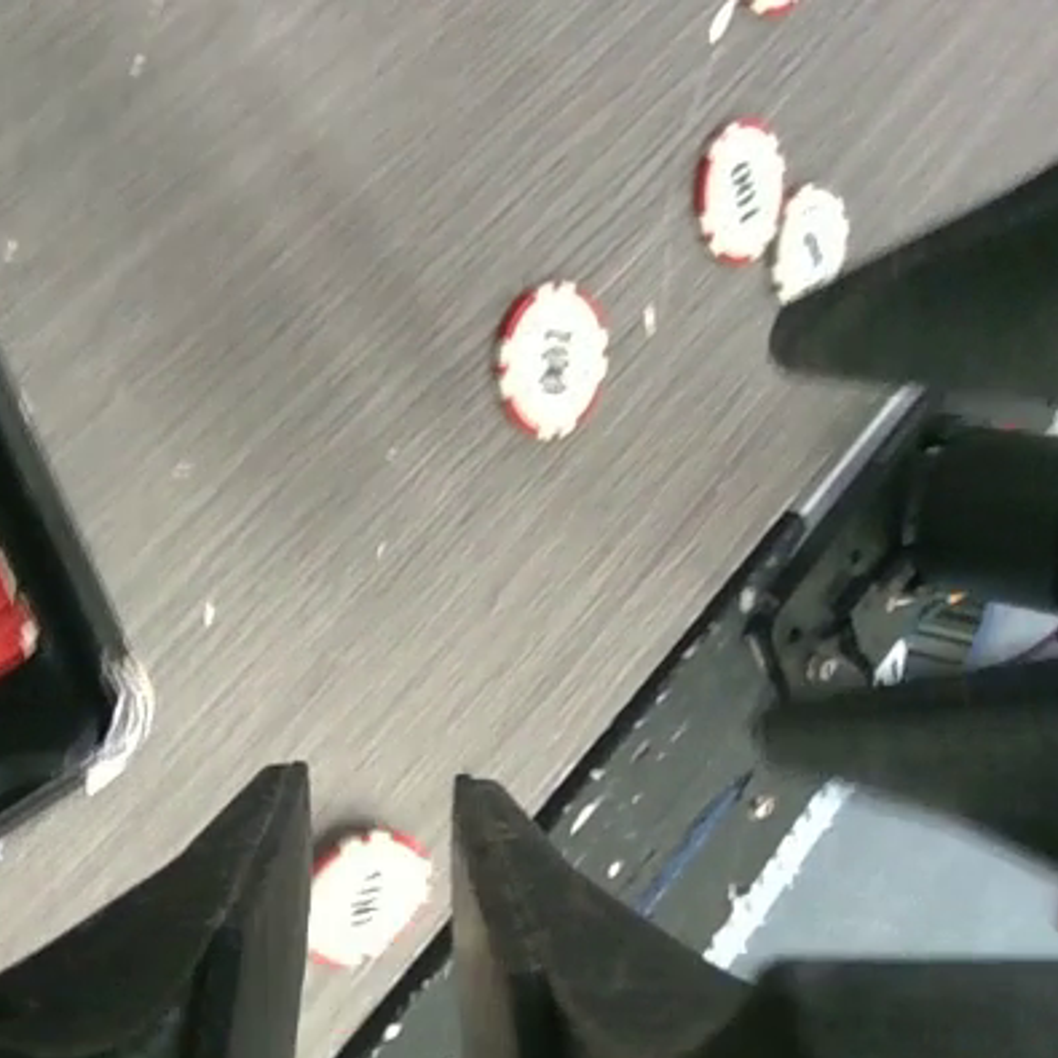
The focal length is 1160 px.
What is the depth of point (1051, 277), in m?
0.170
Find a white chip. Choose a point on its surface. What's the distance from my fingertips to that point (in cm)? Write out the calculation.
Where the fingertips would meet: pixel (369, 788), depth ≈ 14.9 cm
White chip: pixel (555, 341), depth ≈ 30.5 cm
Ahead = object depth - fingertip depth = 30.5 - 14.9 = 15.6 cm
Right of the fingertips ≈ 4.6 cm
Down from the fingertips ≈ -9.8 cm
Straight-line distance = √(ahead² + right² + down²) = √(15.6² + 4.6² + (-9.8)²) = 19.0 cm
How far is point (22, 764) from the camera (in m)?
0.204
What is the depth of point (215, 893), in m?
0.101
